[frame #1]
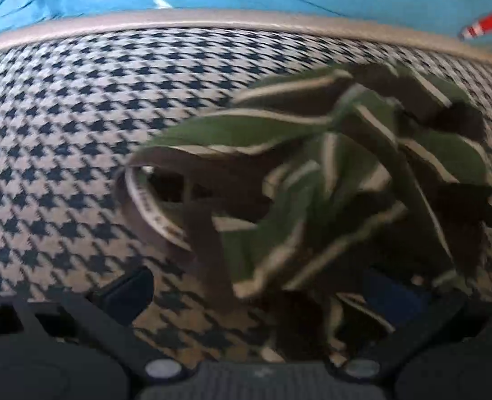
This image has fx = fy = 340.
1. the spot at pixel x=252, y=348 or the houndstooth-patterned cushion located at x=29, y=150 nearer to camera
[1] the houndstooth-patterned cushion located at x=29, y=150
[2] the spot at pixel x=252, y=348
2
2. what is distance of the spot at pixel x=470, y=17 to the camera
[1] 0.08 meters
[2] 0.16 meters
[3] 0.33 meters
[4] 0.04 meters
3
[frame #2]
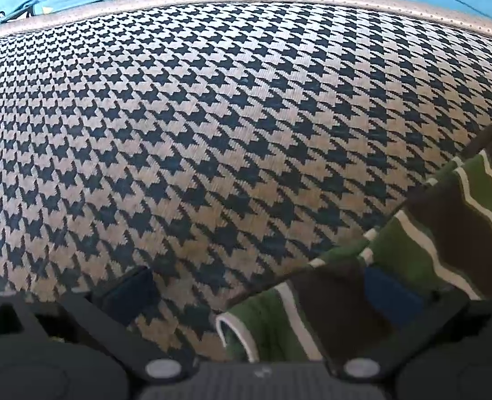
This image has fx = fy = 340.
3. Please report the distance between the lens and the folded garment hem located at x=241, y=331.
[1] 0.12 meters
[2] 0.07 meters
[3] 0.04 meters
1
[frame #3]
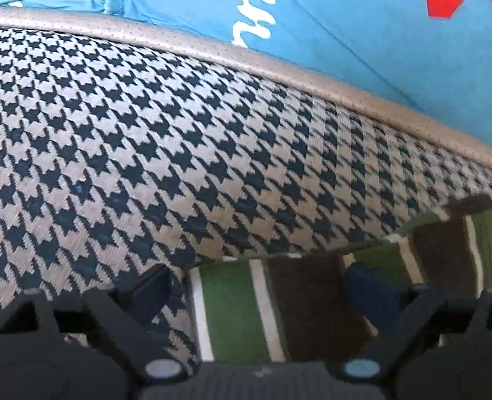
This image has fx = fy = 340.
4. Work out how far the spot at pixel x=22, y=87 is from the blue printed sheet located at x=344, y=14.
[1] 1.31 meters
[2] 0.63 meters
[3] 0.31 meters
3
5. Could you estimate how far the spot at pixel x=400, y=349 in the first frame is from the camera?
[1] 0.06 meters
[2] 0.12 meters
1
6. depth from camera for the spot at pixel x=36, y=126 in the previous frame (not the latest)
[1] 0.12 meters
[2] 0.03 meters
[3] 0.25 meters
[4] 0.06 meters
3
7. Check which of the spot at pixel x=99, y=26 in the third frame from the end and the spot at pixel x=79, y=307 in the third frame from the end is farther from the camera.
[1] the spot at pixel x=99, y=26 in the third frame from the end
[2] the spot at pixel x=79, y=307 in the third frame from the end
1
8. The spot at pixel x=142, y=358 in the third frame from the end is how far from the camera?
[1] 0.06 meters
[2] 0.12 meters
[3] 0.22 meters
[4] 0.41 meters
1
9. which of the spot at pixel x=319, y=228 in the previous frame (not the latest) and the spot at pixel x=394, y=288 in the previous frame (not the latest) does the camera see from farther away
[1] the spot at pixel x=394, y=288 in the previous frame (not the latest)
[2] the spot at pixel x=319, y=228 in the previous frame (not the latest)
2
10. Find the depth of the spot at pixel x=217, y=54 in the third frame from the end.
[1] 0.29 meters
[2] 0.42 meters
1
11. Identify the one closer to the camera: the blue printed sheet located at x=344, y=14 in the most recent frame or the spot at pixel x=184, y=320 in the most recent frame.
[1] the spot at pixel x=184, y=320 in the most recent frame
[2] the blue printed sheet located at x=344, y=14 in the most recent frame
1
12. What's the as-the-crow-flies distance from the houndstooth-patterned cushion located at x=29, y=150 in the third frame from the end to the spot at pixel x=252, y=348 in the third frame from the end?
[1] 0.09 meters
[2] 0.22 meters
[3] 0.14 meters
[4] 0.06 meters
2
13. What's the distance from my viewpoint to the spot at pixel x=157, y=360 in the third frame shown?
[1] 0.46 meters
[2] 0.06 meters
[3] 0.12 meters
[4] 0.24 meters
2
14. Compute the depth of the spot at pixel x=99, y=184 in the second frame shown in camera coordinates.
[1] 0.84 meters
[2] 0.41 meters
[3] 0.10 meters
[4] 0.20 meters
4
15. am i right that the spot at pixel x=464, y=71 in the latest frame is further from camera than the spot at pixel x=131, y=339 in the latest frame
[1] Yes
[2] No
1
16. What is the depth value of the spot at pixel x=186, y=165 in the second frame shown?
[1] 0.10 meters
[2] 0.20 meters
2
